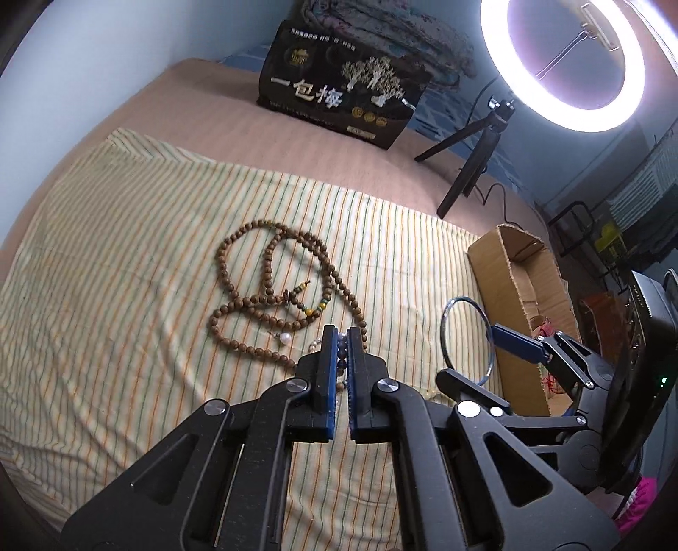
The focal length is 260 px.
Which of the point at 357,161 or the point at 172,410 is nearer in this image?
the point at 172,410

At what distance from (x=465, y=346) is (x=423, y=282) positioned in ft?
0.29

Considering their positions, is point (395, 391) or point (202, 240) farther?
point (202, 240)

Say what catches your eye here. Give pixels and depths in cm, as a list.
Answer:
- wooden bead mala [271,293]: 20.5 cm

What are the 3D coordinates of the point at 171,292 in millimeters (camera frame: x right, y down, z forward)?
(-134, 20, 178)

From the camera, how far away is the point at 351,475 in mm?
159

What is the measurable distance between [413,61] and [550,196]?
5.715 feet

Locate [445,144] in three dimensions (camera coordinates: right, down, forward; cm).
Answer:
(17.6, -20.6, 37.8)

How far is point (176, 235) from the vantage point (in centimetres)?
19.9

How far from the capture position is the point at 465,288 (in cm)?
30.2

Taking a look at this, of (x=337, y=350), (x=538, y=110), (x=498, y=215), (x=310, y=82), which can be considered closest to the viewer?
(x=337, y=350)

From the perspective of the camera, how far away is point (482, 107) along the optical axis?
4.123 ft

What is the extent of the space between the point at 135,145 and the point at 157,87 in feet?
0.62

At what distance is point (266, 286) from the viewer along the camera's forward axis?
20.7 centimetres

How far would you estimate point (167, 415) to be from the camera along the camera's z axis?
135mm

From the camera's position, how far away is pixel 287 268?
22.9 centimetres

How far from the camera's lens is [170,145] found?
0.786 feet

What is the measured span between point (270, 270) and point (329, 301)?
5.7 cm
